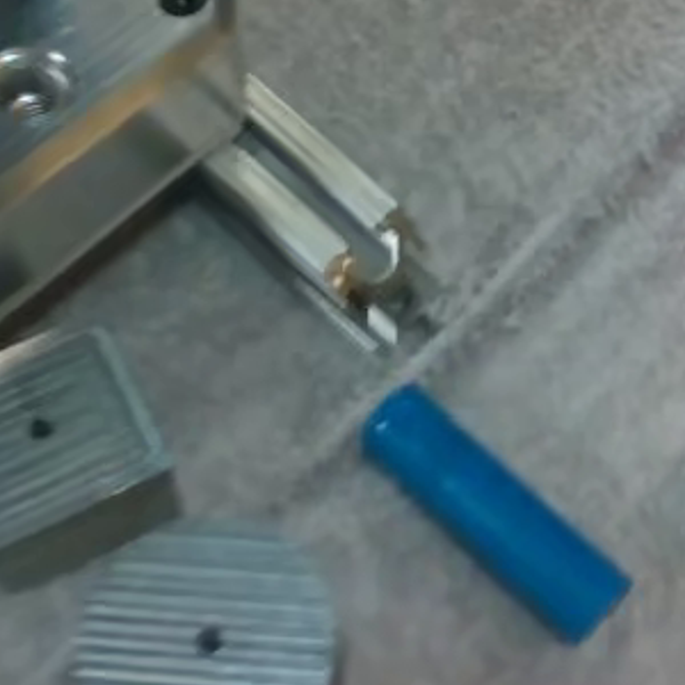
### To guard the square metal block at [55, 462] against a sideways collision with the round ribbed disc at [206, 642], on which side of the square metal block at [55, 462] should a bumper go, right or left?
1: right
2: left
1

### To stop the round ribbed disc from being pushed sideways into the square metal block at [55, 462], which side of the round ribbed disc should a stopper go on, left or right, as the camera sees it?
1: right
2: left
2

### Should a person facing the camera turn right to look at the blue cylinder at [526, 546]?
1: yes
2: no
2

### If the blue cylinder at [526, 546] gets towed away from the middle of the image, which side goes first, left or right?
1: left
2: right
2

